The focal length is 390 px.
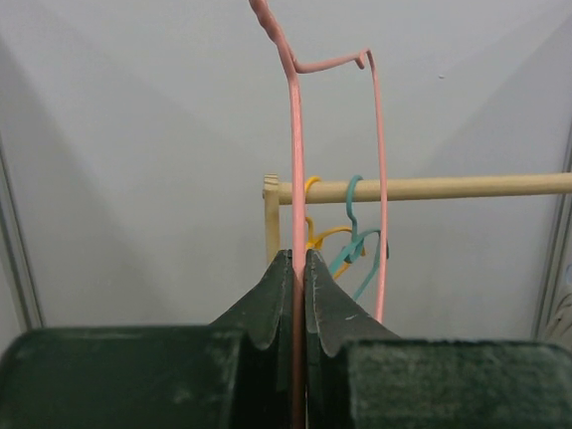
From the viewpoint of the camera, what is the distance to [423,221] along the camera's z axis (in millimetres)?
882

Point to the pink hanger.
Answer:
(294, 139)

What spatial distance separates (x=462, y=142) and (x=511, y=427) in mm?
909

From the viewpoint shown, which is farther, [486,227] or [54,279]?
[486,227]

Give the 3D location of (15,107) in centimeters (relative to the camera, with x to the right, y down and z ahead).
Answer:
(-43.4, -17.1, 62.7)

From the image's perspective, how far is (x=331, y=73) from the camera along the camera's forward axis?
0.725 meters

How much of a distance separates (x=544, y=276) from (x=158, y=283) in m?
0.979

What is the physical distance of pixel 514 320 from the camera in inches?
41.26

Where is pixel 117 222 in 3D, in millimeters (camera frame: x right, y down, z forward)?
(-308, 14, 720)

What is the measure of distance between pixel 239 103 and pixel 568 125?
0.783m

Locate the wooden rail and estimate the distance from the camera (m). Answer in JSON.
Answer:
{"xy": [472, 184], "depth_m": 0.482}

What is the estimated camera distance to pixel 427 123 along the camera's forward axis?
807 mm

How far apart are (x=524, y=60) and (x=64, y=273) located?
103.3cm

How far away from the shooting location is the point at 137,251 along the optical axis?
2.444 feet

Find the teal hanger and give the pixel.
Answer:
(355, 245)

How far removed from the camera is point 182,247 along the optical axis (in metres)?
0.763

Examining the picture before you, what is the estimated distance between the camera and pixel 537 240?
984 mm

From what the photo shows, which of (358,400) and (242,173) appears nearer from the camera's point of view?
(358,400)

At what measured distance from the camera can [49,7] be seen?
59.7 centimetres

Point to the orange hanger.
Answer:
[313,240]

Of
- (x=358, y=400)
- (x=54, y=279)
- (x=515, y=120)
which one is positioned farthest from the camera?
(x=515, y=120)
